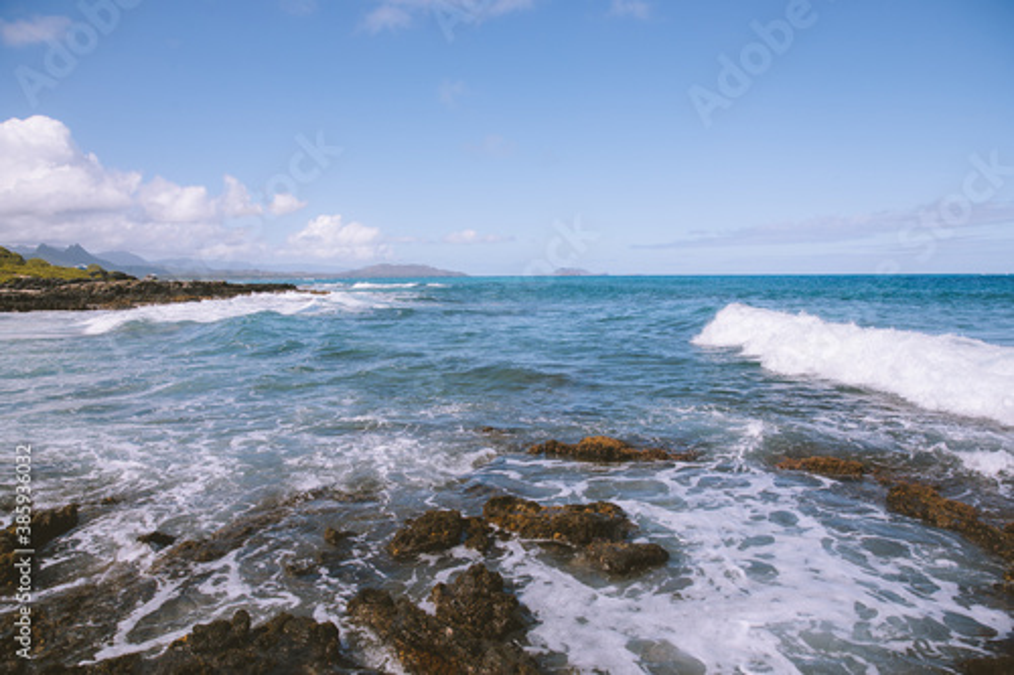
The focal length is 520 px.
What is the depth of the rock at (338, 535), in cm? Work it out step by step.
Endpoints: (324, 531), (355, 536)
True size ≈ 31.3 cm
Apparent size = √((355 − 324)² + (536 − 531)²) = 31 px
Distance from the camera = focal length × true size / apparent size = 520 × 31.3 / 31 = 525.0 cm
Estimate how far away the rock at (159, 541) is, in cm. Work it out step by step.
Endpoints: (141, 534), (172, 544)
True size ≈ 32.3 cm
Apparent size = √((172 − 141)² + (544 − 534)²) = 33 px
Distance from the camera = focal length × true size / apparent size = 520 × 32.3 / 33 = 509.0 cm
